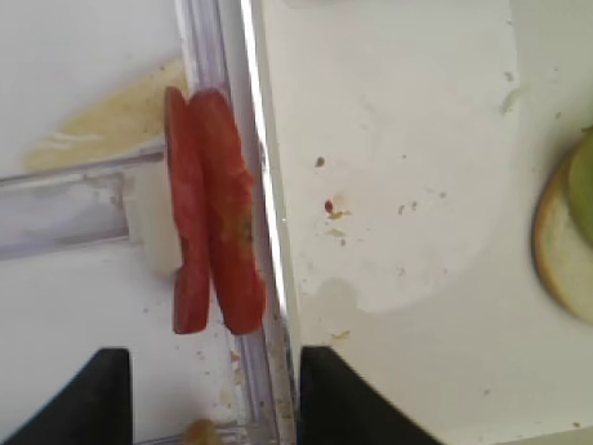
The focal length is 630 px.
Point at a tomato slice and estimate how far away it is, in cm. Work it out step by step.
Position in the image: (228, 179)
Endpoints: (214, 90), (246, 333)
Apparent size = sqrt((246 - 214)^2 + (333 - 90)^2) = 245 px
Real size ≈ 8.6 cm
Depth = focal length * real size / apparent size = 630 * 8.6 / 245 = 22.1 cm
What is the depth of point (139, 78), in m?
0.252
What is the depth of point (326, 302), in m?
0.283
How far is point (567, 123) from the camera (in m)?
0.266
